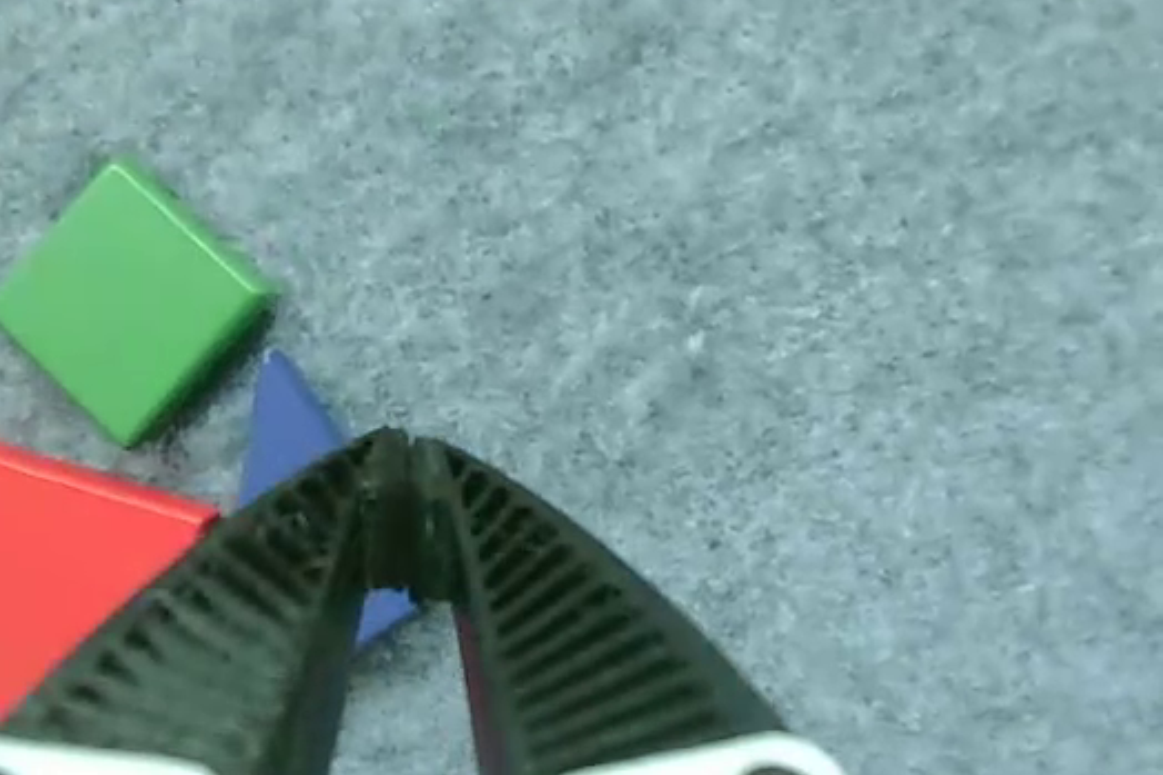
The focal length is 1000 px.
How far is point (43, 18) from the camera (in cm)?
18.1
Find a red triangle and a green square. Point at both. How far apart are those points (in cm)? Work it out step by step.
Red triangle: pixel (16, 538), depth ≈ 16.5 cm
Green square: pixel (125, 298), depth ≈ 16.4 cm
Gap across the image ≈ 4.3 cm
Depth gap = 16.5 − 16.4 = 0.1 cm
Total distance = √(gap across the image² + depth gap²) = √(4.3² + 0.1²) = 4.3 cm
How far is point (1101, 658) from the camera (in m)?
0.152
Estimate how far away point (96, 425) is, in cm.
17.4
